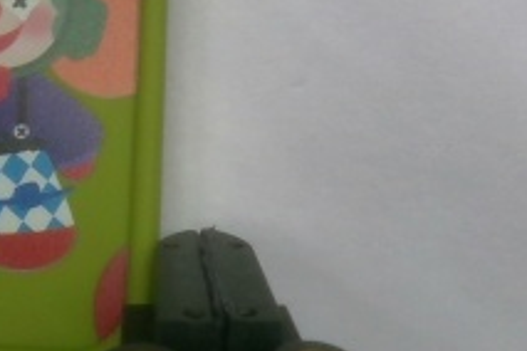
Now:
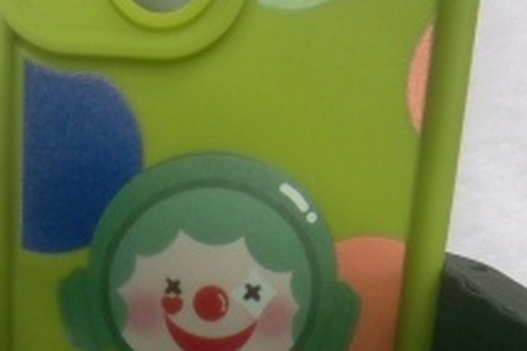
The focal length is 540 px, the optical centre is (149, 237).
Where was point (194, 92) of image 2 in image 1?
out of view
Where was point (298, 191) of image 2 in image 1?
out of view
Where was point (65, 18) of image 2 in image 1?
out of view
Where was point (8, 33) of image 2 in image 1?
out of view
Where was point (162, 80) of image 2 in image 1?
out of view
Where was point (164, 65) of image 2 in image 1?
out of view
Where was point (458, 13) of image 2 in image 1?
out of view
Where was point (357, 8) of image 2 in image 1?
out of view
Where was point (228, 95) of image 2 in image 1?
out of view
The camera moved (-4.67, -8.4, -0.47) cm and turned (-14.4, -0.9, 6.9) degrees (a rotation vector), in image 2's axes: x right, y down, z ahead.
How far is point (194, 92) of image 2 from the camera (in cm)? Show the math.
In image 1: out of view, so can't triangulate
Depth ≈ 7.5 cm
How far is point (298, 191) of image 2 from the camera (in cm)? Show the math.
In image 1: out of view, so can't triangulate
Depth ≈ 7.6 cm
